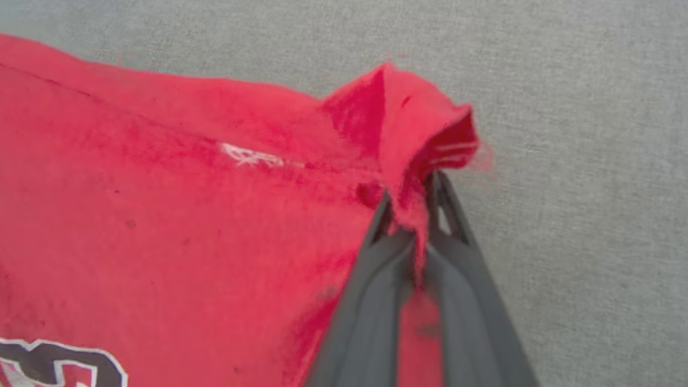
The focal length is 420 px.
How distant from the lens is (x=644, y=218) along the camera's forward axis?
0.643 feet

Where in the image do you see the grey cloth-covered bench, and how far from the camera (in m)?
(675,112), 0.205 m

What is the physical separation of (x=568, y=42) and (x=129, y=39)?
1.094ft

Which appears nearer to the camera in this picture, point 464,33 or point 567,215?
point 567,215

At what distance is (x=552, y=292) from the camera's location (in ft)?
0.659

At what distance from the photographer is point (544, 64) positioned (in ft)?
0.778

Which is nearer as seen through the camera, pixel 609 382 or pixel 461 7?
pixel 609 382

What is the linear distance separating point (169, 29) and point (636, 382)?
1.269 ft

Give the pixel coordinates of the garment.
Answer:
(86, 170)

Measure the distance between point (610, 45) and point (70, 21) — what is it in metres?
0.434

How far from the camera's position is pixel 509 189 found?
0.220m

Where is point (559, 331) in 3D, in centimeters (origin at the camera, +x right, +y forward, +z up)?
(10.6, 19.6, -6.9)

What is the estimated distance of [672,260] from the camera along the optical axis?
7.39 inches

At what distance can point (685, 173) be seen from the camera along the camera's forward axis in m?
0.196

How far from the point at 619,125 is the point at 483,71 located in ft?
0.286

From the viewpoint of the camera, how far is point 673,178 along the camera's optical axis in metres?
0.197

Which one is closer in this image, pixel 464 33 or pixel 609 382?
pixel 609 382

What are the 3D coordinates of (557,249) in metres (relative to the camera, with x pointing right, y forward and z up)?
(0.112, 0.205, -0.030)

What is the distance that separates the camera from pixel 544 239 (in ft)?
0.683
